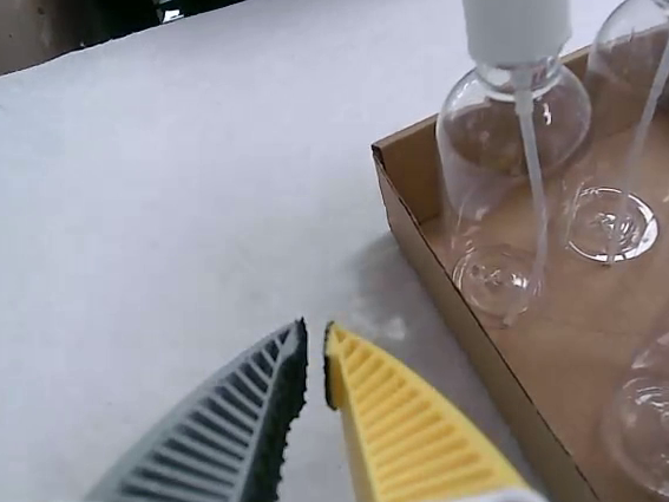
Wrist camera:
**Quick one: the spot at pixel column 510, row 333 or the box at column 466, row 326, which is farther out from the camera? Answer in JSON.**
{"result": "spot at pixel column 510, row 333"}

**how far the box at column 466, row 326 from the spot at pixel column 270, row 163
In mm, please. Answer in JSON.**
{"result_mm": 155}

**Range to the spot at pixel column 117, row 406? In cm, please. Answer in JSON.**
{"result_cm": 21.7}

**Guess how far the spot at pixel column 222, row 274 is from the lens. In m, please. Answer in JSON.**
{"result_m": 0.247}

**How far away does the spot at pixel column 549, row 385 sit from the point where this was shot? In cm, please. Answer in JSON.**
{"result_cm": 19.2}

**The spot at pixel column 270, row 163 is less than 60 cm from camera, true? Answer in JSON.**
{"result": true}

